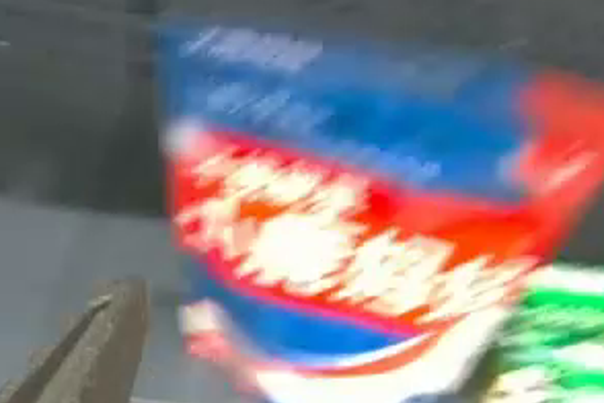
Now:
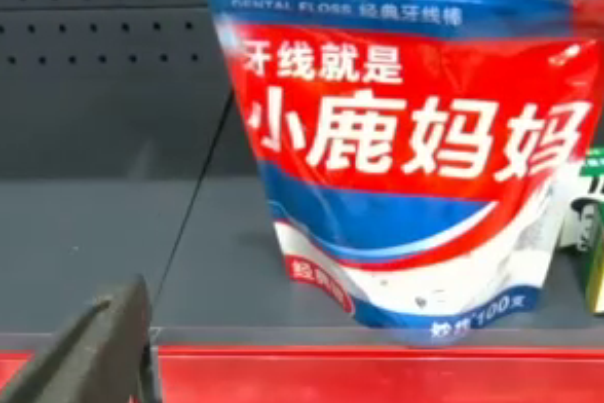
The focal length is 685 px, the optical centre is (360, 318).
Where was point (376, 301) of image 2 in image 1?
[282, 400]
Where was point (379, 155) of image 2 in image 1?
[322, 273]
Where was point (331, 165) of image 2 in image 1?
[268, 274]
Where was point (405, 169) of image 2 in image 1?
[347, 289]
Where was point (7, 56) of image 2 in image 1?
out of view
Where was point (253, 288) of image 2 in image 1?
[148, 359]
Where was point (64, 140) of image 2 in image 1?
out of view
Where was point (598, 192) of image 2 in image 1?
hidden
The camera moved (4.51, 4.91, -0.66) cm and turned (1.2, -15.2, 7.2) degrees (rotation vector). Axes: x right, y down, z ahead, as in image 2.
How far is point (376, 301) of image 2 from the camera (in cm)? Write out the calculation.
Same point in image 1: (282, 400)
Lens distortion: small
Without the rotation = (282, 400) rotated by (-1.2, 15.2, -7.2) degrees = (476, 413)
Shift in y = 413 - 301 = 112 px
Pixels from centre = 413 - 318 = 95 px
Depth = (focal length × move down - pixels from centre × move ahead) / shift = (685 × 4.91 - 95 × (-0.66)) / 112 = (3363.35 - (-62.7)) / 112 = 3426.05 / 112 = 30.6 cm
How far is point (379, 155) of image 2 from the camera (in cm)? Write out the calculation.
Same point in image 1: (322, 273)
Lens distortion: small
Without the rotation = (322, 273) rotated by (-1.2, 15.2, -7.2) degrees = (501, 280)
Shift in y = 280 - 155 = 125 px
Pixels from centre = 280 - 318 = -38 px
Depth = (focal length × move down - pixels from centre × move ahead) / shift = (685 × 4.91 - (-38) × (-0.66)) / 125 = (3363.35 - 25.08) / 125 = 3338.27 / 125 = 26.7 cm
